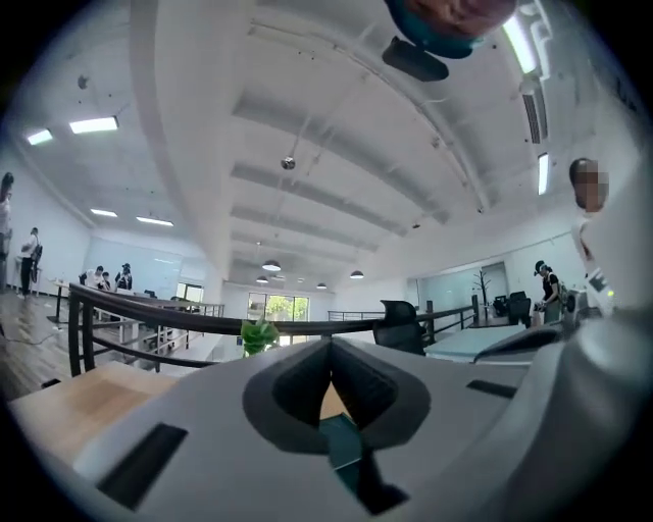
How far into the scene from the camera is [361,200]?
366.2 centimetres

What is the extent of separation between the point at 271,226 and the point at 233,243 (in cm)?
178.7

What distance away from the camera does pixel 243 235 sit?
4931 millimetres

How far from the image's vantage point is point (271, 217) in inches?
171.56

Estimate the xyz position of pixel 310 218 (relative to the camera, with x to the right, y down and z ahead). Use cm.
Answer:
(-48.6, -129.5, 449.1)

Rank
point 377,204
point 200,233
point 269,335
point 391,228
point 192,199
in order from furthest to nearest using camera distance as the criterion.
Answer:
point 391,228
point 377,204
point 200,233
point 192,199
point 269,335

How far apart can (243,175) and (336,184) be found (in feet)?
6.60

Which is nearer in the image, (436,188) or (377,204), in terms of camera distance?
(436,188)

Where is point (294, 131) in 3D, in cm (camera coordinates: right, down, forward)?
(-48.0, -193.8, 184.2)

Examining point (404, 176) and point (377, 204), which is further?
point (377, 204)

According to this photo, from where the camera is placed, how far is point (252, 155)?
241.1 cm

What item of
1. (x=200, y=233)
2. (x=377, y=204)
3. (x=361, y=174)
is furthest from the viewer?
(x=377, y=204)

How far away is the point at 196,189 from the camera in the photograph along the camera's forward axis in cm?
159.8

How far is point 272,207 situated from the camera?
395.5cm

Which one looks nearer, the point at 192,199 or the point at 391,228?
the point at 192,199

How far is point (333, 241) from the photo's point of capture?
210.46 inches

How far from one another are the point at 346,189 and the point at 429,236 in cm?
305.6

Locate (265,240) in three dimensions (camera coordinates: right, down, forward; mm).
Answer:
(-2199, -783, 5287)

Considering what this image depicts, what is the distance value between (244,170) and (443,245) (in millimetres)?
5471

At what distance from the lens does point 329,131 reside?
197.2cm

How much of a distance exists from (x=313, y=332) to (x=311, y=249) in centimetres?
527.9

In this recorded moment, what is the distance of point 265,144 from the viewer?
2201 mm

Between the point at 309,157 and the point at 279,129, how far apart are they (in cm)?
81.0
